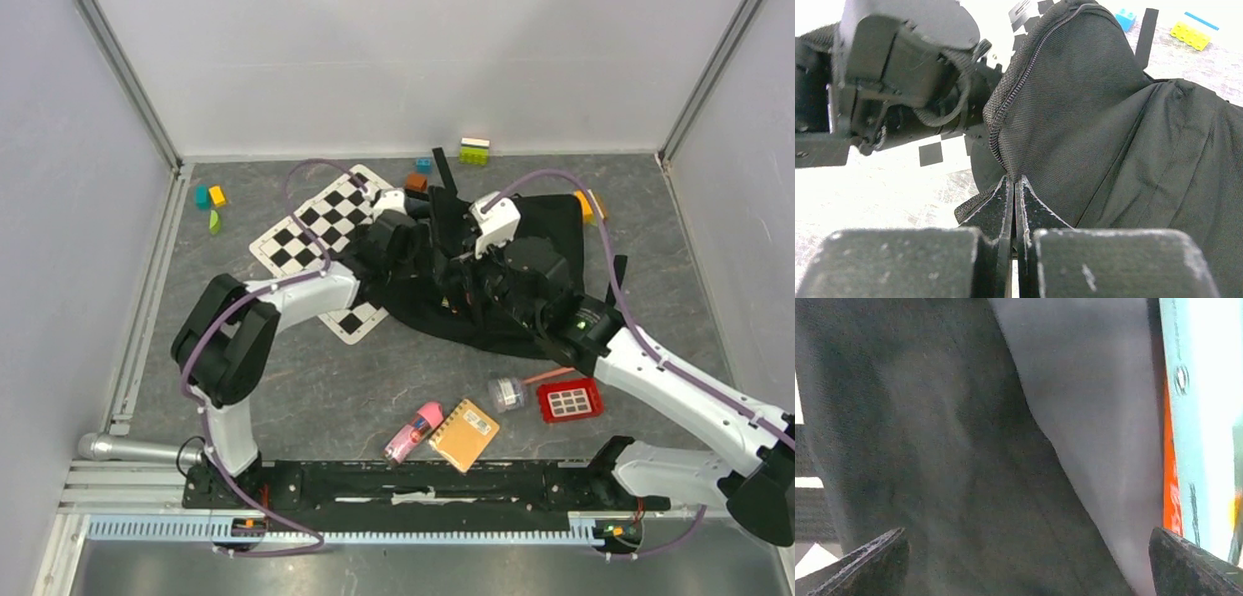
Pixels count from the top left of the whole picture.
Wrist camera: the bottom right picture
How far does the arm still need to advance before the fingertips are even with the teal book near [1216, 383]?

0.057 meters or so.

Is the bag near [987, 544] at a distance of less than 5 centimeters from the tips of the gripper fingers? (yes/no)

no

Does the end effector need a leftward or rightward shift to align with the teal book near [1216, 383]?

Should be right.

